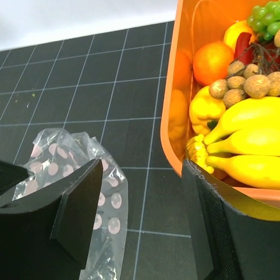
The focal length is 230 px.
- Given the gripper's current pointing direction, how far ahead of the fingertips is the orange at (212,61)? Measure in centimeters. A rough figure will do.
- Only counting the approach direction, the orange at (212,61) is forward of the fingertip plane by 25 cm.
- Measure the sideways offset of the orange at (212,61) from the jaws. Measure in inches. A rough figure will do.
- The sideways correction needed to align the end effector with the orange at (212,61) is 4 in right.
